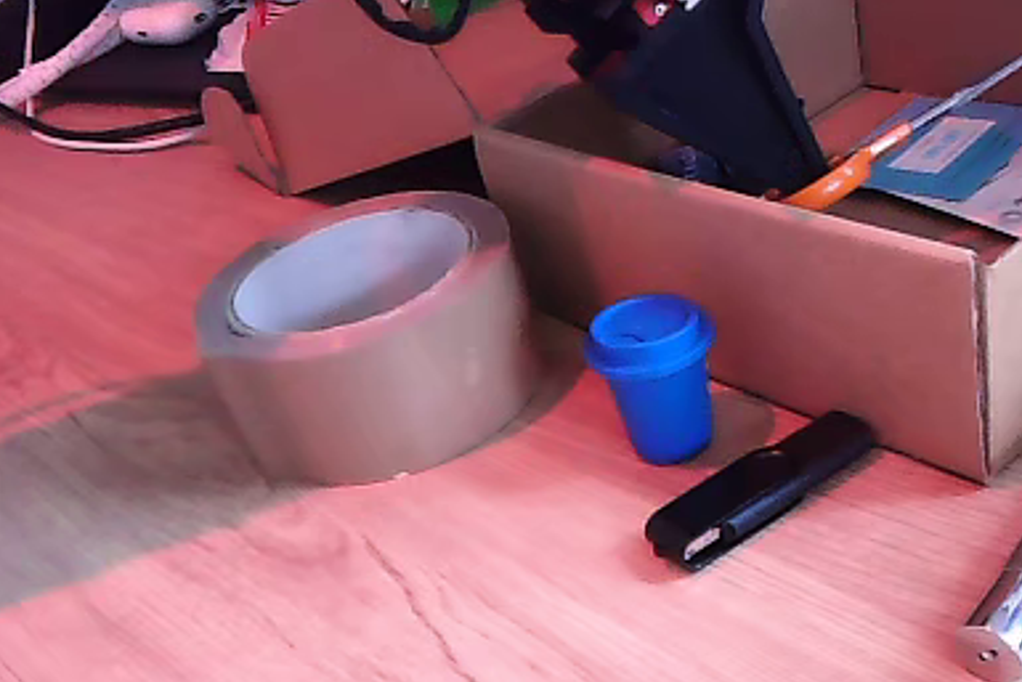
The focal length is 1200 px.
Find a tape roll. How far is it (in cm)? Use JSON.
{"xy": [365, 333], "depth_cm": 35.6}
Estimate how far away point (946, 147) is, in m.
0.466
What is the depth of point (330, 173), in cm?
53.2
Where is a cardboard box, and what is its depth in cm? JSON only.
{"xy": [890, 311], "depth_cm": 30.5}
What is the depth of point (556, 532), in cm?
34.6
